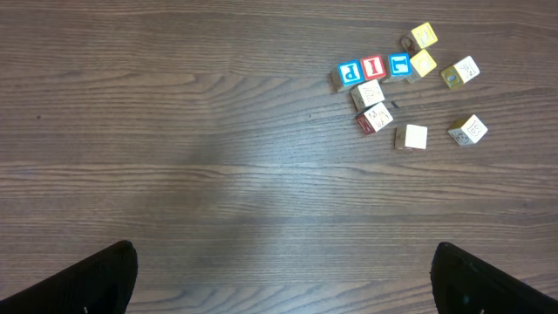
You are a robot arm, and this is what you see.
Please tell me the depth of the spot at (15,98) as seen from the camera. A rough figure will do. 36 centimeters
Please tell me the depth of the spot at (83,274) as seen from the camera. A rough figure will do. 7 centimeters
Please tell me the depth of the spot at (412,171) as seen from the camera. A rough figure will do. 41 centimeters
